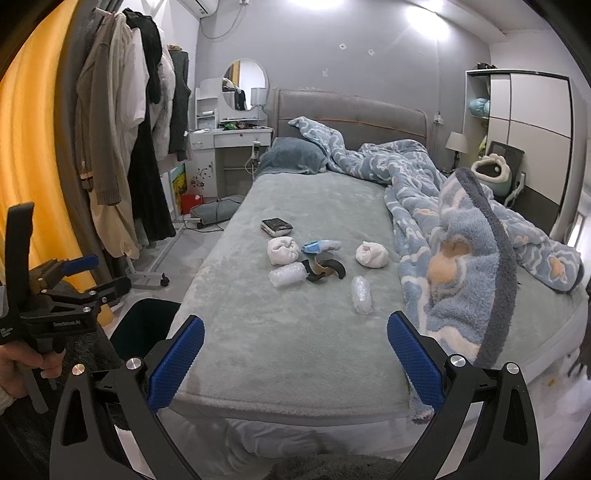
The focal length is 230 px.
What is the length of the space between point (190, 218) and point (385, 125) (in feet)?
6.059

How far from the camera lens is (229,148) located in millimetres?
1869

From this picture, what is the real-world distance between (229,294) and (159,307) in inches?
13.83

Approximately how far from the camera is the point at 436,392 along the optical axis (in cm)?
6.1

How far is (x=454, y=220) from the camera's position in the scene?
250 millimetres

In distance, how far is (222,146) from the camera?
65.91 inches

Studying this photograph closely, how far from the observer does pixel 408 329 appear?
0.096 m

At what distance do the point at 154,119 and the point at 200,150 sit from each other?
79.5cm

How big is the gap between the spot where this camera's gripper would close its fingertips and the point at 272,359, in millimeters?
162

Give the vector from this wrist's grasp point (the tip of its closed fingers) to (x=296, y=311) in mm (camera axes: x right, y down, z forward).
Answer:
(1, 57, 201)

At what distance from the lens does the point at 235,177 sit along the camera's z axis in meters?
2.036

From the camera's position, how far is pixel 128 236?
69.9 centimetres

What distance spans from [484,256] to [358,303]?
195 millimetres

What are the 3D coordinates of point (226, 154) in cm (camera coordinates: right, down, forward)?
(-62.6, -86.9, 189.6)

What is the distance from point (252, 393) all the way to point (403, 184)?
2.584 feet

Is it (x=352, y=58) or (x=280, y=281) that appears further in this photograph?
(x=352, y=58)

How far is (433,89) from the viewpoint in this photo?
1.615m

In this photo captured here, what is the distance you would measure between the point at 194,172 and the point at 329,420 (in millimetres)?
1991

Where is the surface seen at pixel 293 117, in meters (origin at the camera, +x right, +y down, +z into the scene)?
(-0.014, -1.105, 1.695)

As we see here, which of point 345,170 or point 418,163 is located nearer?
point 418,163

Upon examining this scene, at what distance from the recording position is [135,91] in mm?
482

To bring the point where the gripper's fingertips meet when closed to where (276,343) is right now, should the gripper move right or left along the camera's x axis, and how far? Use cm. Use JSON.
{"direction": "left", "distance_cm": 2.5}

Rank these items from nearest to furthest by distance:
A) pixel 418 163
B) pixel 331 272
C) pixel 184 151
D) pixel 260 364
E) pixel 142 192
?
pixel 260 364
pixel 331 272
pixel 142 192
pixel 418 163
pixel 184 151

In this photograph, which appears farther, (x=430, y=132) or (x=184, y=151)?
(x=430, y=132)

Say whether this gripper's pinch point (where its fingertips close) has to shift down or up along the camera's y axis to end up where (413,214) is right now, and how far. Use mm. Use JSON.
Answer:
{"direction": "up", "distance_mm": 135}

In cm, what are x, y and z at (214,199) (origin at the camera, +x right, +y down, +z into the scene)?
(-71.1, -43.2, 189.4)

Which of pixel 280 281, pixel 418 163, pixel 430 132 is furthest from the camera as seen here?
pixel 430 132
